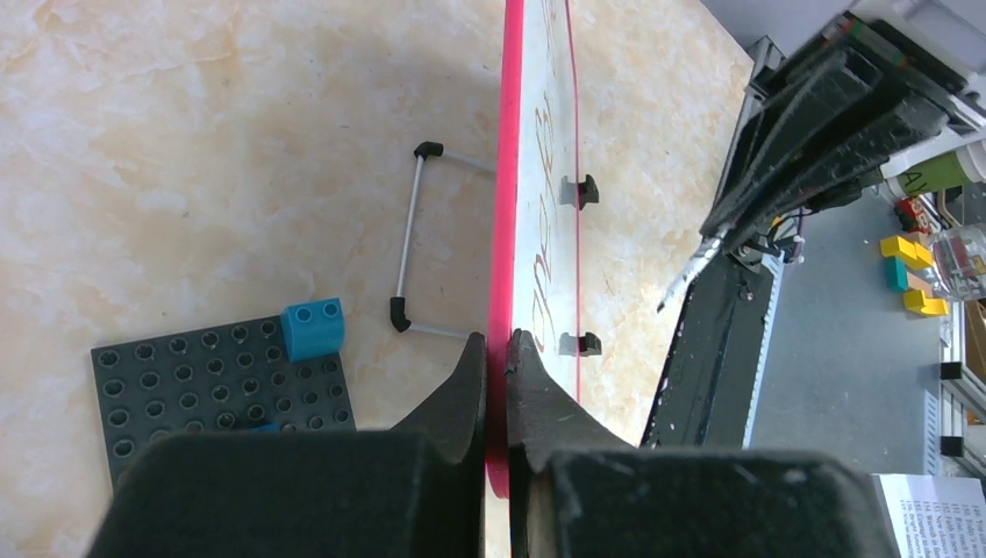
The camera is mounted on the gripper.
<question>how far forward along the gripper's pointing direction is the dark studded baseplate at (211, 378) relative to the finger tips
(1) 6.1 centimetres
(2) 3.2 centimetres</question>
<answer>1</answer>
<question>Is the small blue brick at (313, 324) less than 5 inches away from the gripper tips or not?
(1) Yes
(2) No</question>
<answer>2</answer>
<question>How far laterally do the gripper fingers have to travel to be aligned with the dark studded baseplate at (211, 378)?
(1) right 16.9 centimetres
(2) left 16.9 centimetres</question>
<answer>2</answer>
